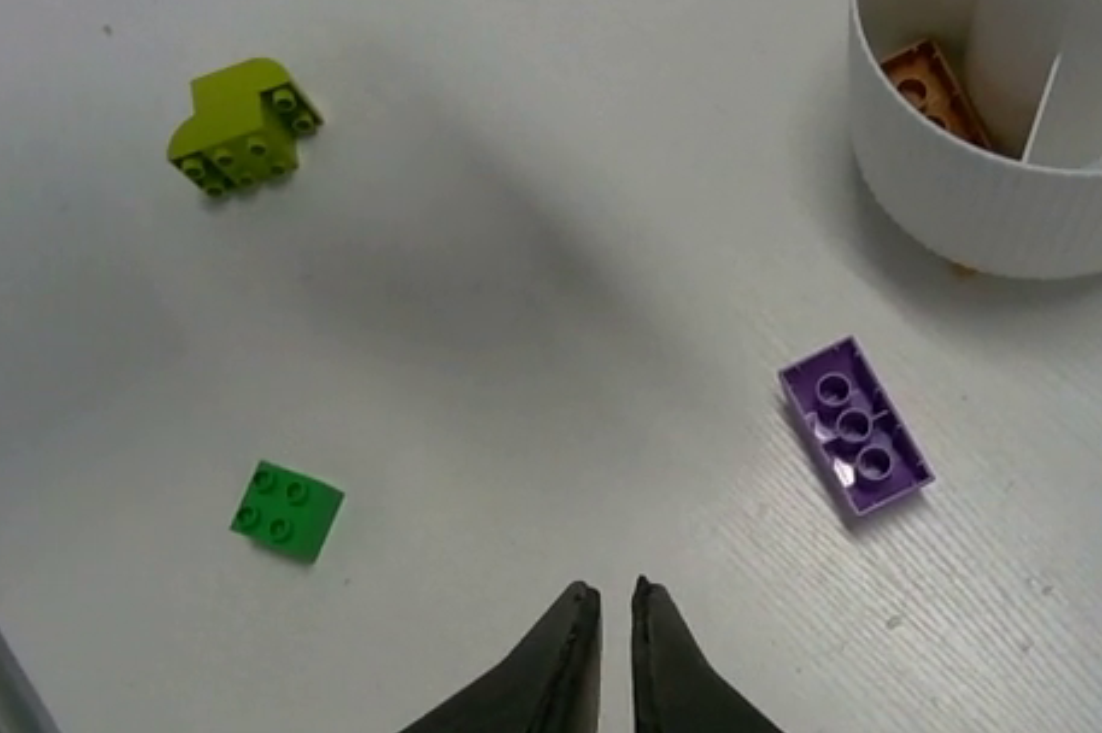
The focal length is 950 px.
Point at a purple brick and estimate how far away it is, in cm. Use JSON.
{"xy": [862, 444], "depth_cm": 35.0}
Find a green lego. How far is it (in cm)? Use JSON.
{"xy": [247, 126], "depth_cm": 41.8}
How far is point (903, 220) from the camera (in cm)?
35.7
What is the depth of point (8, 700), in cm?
40.6
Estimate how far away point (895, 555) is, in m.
0.357
